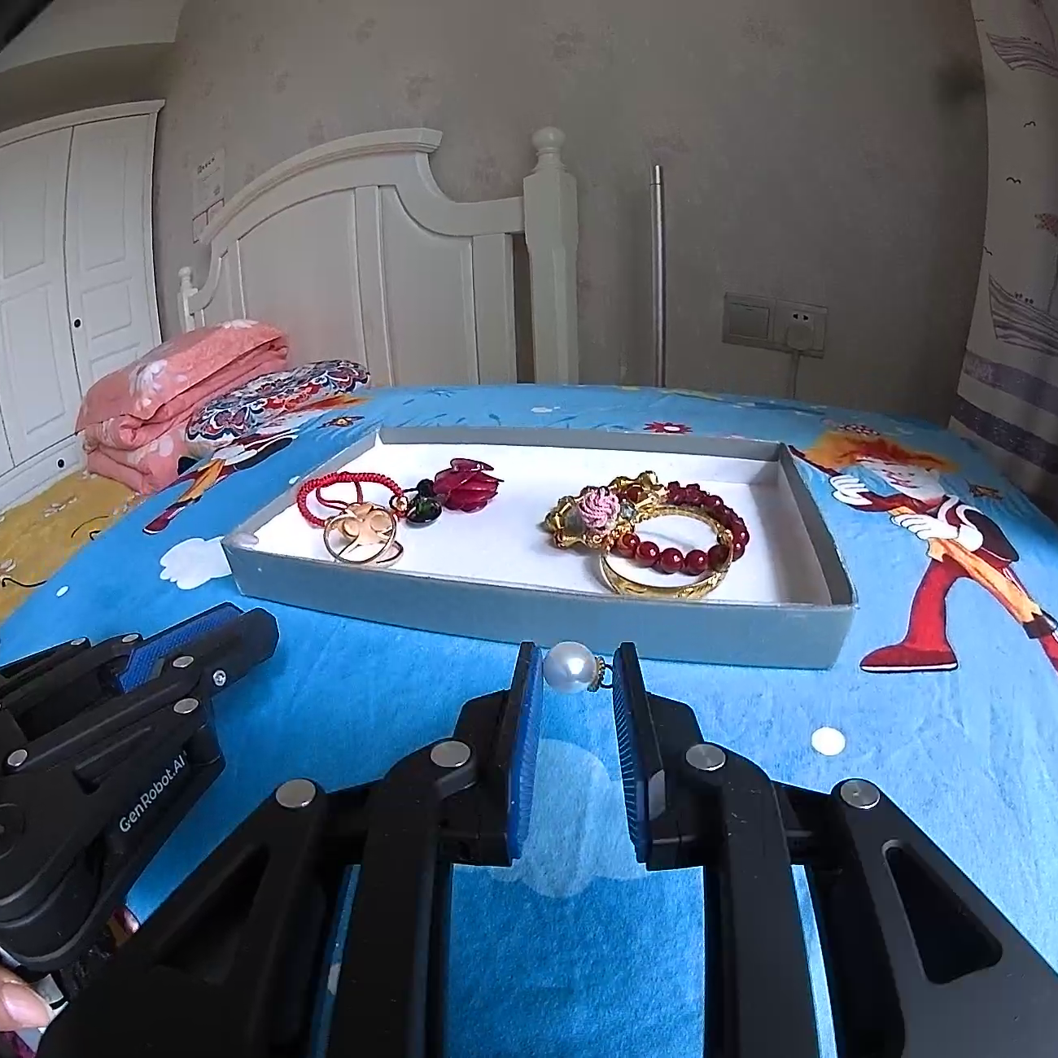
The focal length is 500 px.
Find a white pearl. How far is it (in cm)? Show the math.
Pixel: (570, 662)
Opposite edges: (570, 641), (570, 692)
Span in the image = 692 - 641 = 51 px
Actual span ≈ 1.3 cm
Depth = focal length * actual span / span in the image = 500 * 1.3 / 51 = 12.7 cm
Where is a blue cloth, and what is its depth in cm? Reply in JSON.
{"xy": [574, 953], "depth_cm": 9.5}
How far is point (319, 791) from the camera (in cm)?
6.6
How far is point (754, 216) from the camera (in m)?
0.657
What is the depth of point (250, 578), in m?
0.217
